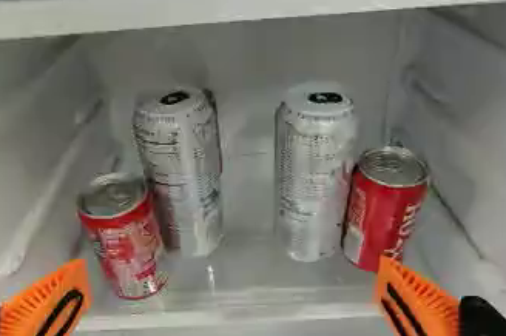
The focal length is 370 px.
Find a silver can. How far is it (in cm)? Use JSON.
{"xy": [315, 114], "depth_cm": 26.1}
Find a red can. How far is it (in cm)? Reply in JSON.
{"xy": [391, 179], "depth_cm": 28.5}
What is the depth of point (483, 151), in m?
0.331
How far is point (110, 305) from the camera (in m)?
0.337
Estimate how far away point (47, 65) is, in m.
0.340
